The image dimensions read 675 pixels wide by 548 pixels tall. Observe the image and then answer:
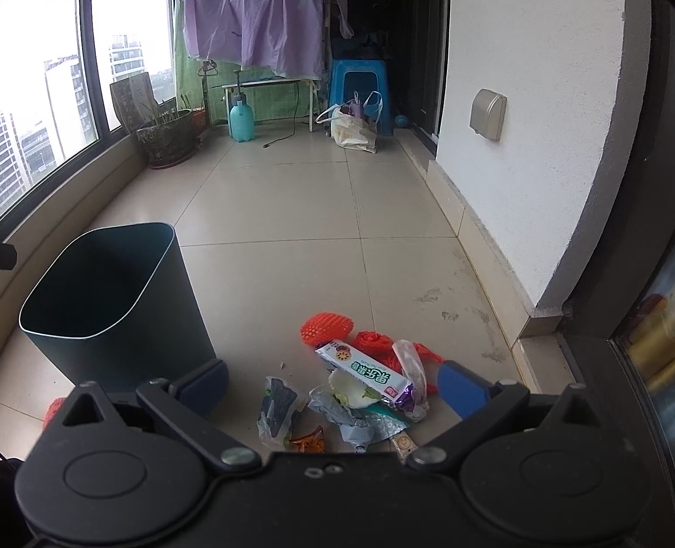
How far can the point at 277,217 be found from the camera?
3.118 feet

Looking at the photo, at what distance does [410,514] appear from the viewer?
4.1 centimetres

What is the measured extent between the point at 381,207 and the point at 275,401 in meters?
0.699

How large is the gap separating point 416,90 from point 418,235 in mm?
985

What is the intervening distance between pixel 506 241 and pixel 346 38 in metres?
1.434

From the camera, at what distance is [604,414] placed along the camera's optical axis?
0.194ft

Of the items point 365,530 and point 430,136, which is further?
point 430,136

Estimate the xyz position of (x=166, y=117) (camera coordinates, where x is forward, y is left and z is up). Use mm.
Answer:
(1420, 896, 837)

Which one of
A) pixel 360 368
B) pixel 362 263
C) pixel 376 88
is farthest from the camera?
pixel 376 88

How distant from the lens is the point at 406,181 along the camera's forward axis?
3.715ft

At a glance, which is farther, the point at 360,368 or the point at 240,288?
the point at 240,288

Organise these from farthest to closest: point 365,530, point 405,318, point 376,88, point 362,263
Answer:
point 376,88 > point 362,263 > point 405,318 > point 365,530

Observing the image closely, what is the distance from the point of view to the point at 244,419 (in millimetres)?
479

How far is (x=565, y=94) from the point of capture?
0.366 metres

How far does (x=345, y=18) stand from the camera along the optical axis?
129.5cm

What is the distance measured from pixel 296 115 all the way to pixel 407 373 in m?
1.691

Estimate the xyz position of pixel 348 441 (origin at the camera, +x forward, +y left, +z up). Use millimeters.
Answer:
(426, -15, -238)

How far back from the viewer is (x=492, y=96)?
1.880 feet

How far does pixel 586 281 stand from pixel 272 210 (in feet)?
2.788

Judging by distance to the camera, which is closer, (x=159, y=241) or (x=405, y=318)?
(x=159, y=241)

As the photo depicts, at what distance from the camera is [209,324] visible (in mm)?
635

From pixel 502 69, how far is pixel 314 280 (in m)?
0.642

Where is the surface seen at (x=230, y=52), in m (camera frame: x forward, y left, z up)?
(1.256, 0.514, 1.080)
